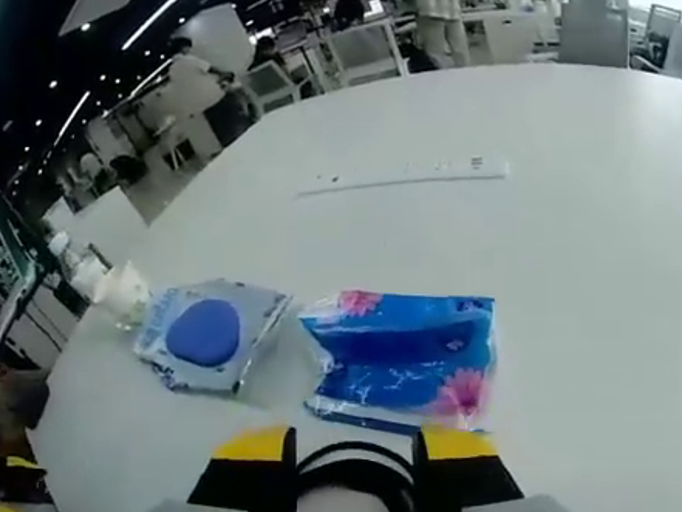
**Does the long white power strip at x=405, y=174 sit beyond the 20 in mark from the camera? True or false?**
false

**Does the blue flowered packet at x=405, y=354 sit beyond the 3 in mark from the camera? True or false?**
true

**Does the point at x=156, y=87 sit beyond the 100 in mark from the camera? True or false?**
true

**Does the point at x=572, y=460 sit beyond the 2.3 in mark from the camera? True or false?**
true

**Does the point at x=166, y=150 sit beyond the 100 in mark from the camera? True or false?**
true

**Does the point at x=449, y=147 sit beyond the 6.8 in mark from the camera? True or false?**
true

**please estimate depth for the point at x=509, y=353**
7.6 in

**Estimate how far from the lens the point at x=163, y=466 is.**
8.6 in

